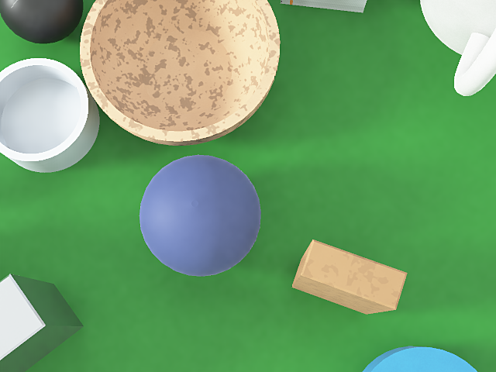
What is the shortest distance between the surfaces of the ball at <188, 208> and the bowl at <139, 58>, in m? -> Roughly 0.007 m.
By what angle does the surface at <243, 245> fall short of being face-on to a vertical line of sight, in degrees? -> Roughly 67 degrees.
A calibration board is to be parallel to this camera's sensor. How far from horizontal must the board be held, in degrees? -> Roughly 13 degrees.
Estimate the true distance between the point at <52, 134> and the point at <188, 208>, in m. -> Roughly 0.105 m.
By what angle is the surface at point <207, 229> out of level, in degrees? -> Roughly 23 degrees.
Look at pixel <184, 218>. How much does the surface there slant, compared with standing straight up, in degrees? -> Roughly 74 degrees.
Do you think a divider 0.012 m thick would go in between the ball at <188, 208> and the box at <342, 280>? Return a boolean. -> True
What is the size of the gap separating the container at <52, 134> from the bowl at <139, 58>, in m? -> Roughly 0.004 m.
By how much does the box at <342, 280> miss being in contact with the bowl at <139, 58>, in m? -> Roughly 0.068 m.
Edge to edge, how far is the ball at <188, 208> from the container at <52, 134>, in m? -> Roughly 0.046 m.
